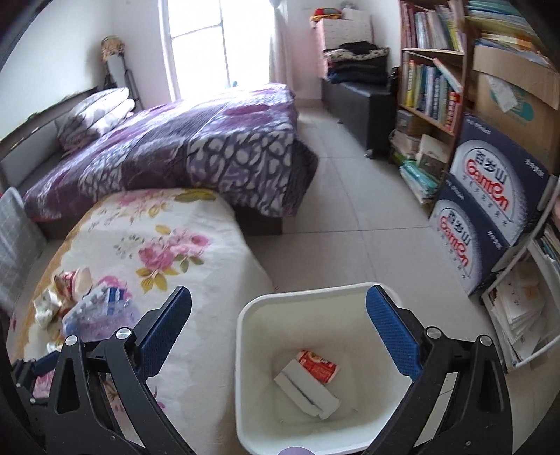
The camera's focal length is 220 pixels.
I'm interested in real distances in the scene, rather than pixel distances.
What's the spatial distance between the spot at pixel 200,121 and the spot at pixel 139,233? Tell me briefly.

About 49.9 centimeters apart.

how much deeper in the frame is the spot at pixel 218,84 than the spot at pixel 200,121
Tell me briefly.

142.0 centimeters more distance.

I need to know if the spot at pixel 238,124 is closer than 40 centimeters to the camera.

no

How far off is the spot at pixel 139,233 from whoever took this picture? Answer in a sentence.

Its depth is about 39.2 centimeters.

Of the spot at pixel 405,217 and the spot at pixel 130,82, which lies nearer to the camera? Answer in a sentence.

I'd say the spot at pixel 405,217.

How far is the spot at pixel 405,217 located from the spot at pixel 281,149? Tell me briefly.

Close to 57.8 centimeters.

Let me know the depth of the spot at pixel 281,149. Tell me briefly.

52.1 centimeters, roughly.

